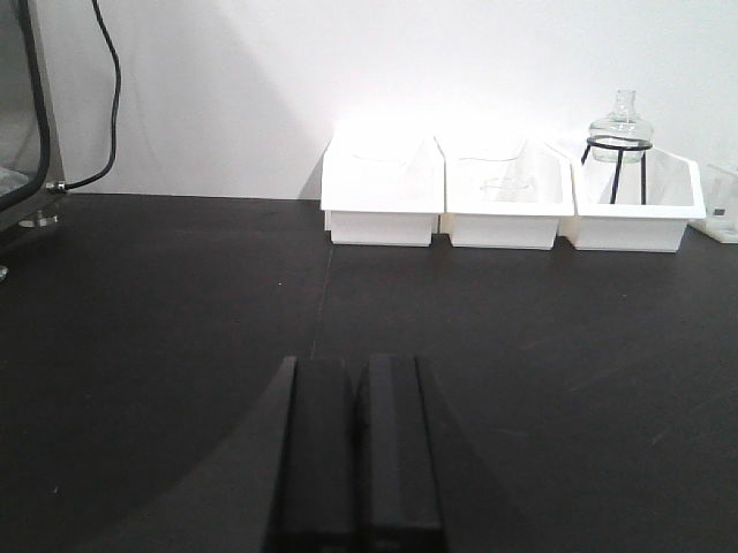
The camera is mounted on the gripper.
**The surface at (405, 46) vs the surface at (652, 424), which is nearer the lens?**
the surface at (652, 424)

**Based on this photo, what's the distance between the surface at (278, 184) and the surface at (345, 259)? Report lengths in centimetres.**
28.5 centimetres

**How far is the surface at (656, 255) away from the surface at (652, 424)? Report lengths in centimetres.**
37.0 centimetres

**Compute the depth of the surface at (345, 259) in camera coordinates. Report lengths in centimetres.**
69.6 centimetres

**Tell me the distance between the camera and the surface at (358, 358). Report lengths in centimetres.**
48.9 centimetres

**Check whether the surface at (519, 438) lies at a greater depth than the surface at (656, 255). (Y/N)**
N

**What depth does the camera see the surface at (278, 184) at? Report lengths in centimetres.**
93.0 centimetres

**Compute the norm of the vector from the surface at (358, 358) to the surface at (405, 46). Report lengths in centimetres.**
53.1 centimetres

